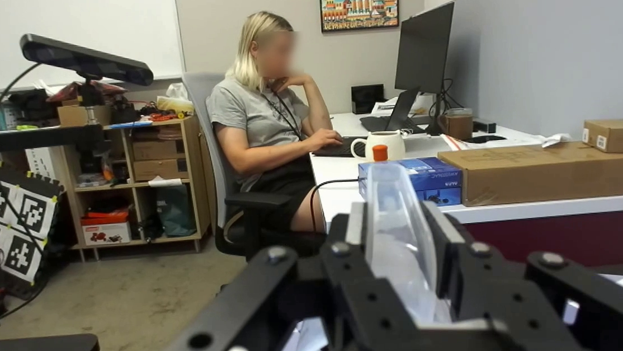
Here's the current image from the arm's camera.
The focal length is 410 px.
estimated 3D distance, the spot at pixel <552, 328> to the spot at pixel <535, 169> = 3 feet
the spot at pixel <272, 70> depth from viewpoint = 5 feet
the spot at pixel <189, 233> distance to camera = 7 feet
Distance (the spot at pixel <272, 70>, the spot at pixel <122, 249>) = 5 feet
the spot at pixel <580, 242> z-depth = 3 feet
measured depth of the spot at pixel <535, 169> = 3 feet
the spot at pixel <114, 261> depth from viewpoint = 8 feet
